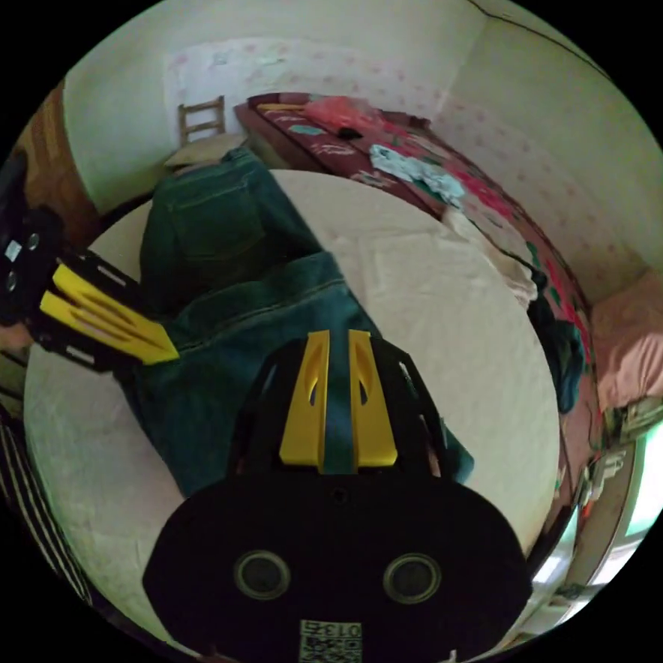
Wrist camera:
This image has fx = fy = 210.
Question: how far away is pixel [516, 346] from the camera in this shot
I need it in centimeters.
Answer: 31.9 cm

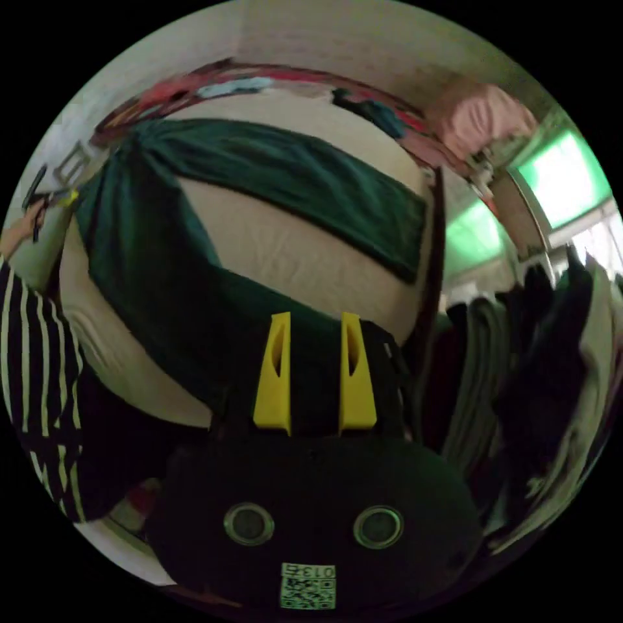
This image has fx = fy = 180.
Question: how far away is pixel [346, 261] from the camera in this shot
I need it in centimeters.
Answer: 26.7 cm

